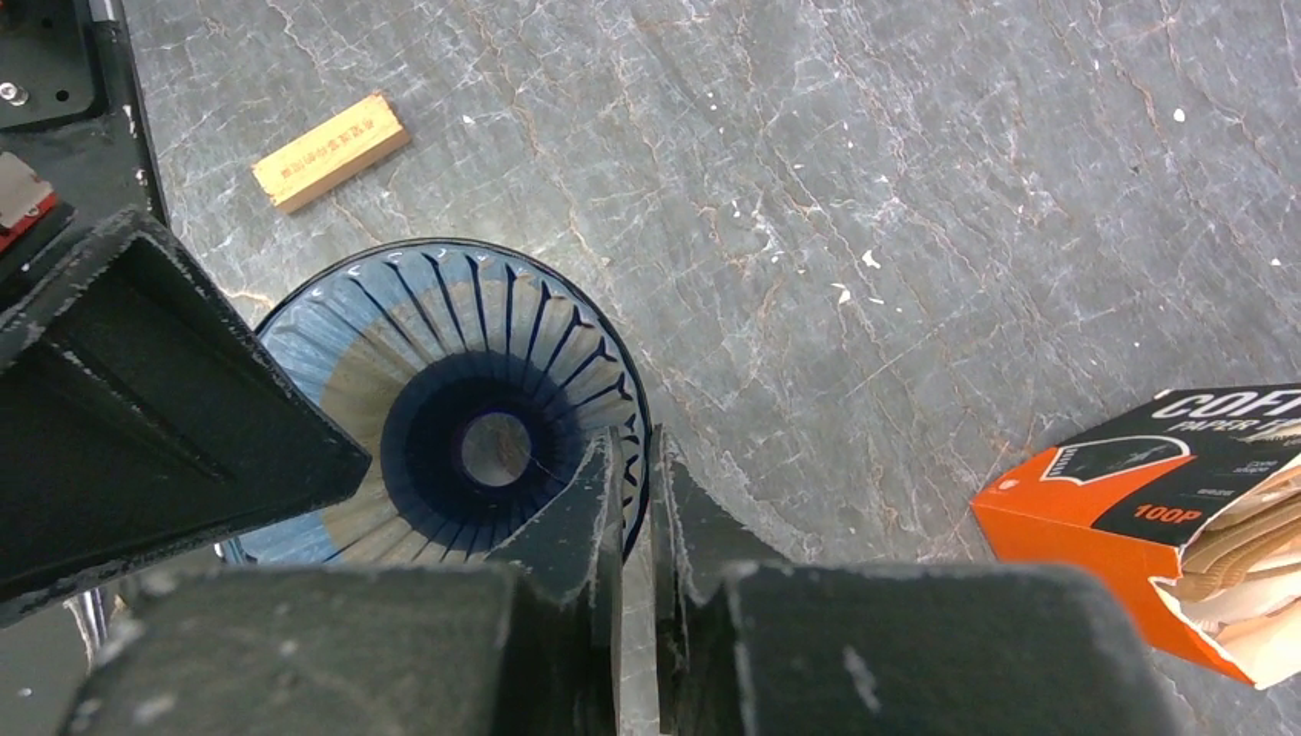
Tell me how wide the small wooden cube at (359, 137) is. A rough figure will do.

In reality, the small wooden cube at (359, 137) is 1 inch wide.

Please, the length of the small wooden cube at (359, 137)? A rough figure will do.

The longest side of the small wooden cube at (359, 137) is approximately 3 inches.

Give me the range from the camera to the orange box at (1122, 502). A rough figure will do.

Measured from the camera, the orange box at (1122, 502) is 10 inches away.

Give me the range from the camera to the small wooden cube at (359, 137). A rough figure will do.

The scene depth at the small wooden cube at (359, 137) is 13 inches.

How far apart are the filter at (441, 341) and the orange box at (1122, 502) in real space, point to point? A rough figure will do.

The straight-line distance between the filter at (441, 341) and the orange box at (1122, 502) is 10 inches.

